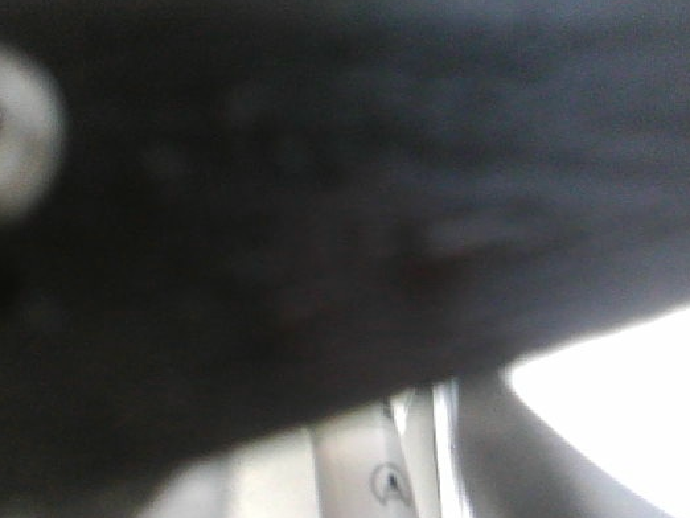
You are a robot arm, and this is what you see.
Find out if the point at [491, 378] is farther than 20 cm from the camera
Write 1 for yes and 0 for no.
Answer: 0
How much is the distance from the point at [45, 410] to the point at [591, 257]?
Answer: 8.0 cm
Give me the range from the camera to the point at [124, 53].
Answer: 9.5 cm
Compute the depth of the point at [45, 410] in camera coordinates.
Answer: 8.6 cm
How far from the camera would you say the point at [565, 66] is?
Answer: 10.1 cm
